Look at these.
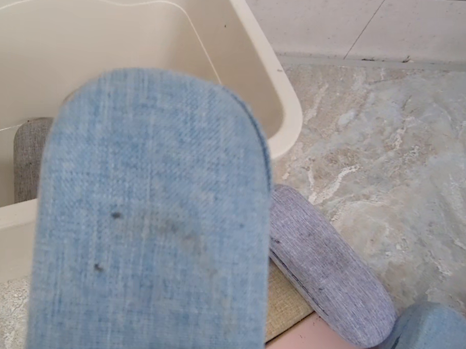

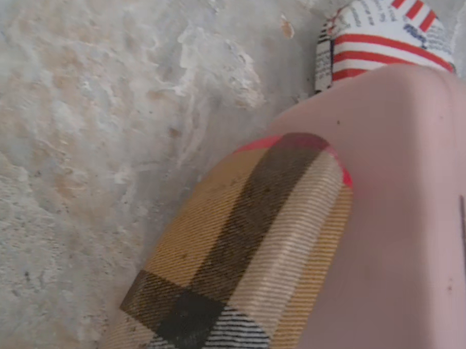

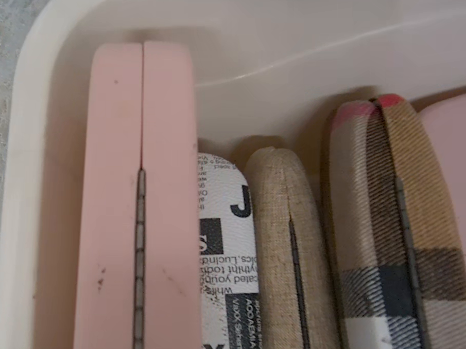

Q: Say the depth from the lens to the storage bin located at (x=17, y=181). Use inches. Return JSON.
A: {"result_in": 3.5}
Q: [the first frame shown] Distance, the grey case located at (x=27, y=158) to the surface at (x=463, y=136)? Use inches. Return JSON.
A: {"result_in": 21.9}
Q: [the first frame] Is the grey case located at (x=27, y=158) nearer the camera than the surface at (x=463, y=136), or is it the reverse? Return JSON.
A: {"result": "grey case located at (x=27, y=158)"}
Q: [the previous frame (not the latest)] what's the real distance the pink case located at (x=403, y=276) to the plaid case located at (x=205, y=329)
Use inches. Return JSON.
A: {"result_in": 2.7}
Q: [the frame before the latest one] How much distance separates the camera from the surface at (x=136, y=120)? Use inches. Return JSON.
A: {"result_in": 5.7}
